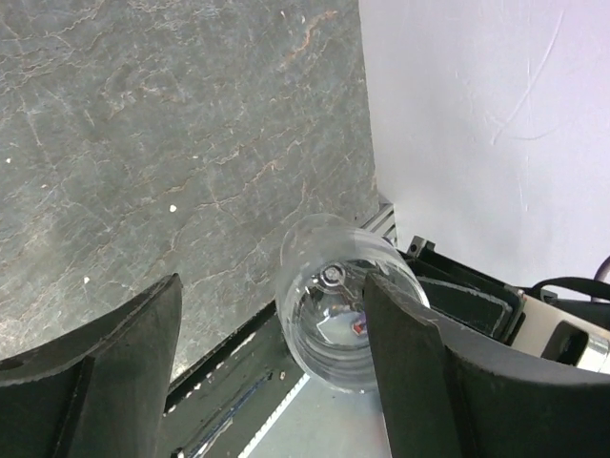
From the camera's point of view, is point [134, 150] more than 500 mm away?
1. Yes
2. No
2
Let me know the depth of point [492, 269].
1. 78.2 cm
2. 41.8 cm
1
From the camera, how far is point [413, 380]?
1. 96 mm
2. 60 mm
1
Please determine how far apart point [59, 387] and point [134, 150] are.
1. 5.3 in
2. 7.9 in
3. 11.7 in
3
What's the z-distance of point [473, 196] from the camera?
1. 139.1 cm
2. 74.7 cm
2
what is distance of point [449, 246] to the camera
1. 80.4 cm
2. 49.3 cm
1
